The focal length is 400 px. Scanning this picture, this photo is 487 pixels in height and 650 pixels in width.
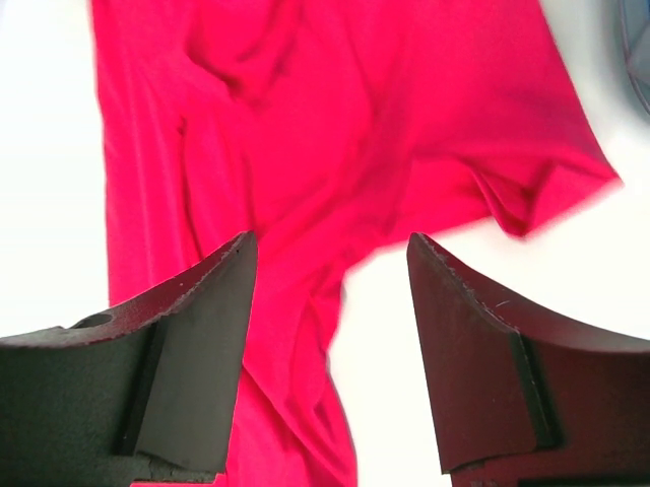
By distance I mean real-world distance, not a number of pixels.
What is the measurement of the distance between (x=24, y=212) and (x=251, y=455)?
32.1 cm

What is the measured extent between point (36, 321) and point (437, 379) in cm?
41.6

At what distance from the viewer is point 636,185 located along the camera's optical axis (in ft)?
0.921

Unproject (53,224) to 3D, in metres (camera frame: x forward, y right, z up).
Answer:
(0.376, -0.269, 0.002)

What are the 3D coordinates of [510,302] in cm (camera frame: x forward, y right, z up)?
(9.0, 4.5, -1.8)

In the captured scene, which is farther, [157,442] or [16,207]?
[16,207]

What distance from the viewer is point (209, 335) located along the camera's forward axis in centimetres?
9.7

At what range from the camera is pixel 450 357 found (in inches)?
4.12

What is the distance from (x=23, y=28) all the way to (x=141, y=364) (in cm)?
43.0

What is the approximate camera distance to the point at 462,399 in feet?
0.319

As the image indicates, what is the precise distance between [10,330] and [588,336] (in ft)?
1.596

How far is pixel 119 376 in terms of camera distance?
6.1 centimetres

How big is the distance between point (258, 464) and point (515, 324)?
1.026ft

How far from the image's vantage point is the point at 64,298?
0.371m

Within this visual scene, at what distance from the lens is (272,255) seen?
31.2 cm

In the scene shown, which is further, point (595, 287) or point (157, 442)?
point (595, 287)

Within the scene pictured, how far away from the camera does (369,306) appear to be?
1.051ft

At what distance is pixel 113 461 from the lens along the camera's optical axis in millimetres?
62

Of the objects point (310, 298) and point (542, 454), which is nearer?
point (542, 454)

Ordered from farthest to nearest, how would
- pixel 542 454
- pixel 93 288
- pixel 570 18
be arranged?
pixel 93 288 > pixel 570 18 > pixel 542 454

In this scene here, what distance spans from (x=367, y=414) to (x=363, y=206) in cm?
17.8

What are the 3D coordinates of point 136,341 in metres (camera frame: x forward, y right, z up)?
(0.065, -0.032, -0.020)

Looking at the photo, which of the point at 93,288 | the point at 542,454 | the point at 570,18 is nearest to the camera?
the point at 542,454
